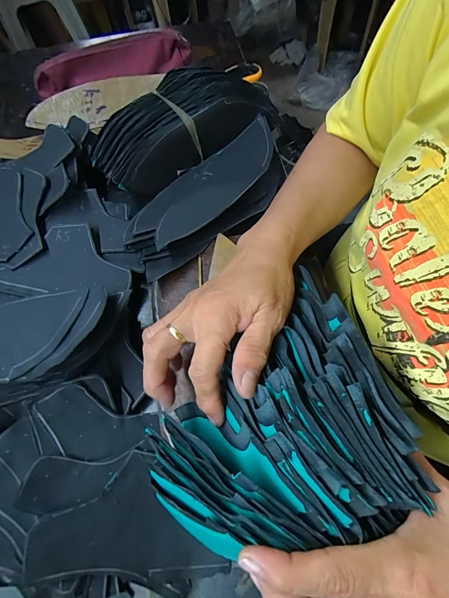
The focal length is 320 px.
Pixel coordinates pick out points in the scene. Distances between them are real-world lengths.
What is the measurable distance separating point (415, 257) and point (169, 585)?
303 millimetres

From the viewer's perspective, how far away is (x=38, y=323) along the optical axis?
26.8 centimetres

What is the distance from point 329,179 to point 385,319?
140 mm

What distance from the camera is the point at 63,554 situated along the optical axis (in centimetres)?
23.4

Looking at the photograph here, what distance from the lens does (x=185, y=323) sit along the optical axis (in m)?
0.23

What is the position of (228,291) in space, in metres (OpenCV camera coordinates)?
(0.003, -0.006, 0.229)

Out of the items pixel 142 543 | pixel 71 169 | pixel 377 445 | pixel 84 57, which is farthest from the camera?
pixel 84 57

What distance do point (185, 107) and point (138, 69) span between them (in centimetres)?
15.7

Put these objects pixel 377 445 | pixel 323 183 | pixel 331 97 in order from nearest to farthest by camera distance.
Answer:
pixel 377 445
pixel 323 183
pixel 331 97

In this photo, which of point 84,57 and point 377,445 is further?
point 84,57

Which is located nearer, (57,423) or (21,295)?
(57,423)

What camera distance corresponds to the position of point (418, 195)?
0.21 metres

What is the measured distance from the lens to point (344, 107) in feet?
0.96

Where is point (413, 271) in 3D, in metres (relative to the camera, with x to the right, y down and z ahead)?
(0.137, -0.021, 0.229)

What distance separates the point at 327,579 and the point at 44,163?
1.500ft

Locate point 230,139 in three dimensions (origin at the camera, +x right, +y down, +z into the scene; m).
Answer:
(0.009, -0.207, 0.411)

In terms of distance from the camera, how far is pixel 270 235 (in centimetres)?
26.4

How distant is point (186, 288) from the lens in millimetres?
341

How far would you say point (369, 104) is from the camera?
0.898 feet

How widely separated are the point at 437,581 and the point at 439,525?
26 millimetres

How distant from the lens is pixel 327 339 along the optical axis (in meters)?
0.23

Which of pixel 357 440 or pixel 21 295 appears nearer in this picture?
pixel 357 440

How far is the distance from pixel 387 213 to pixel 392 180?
0.02m
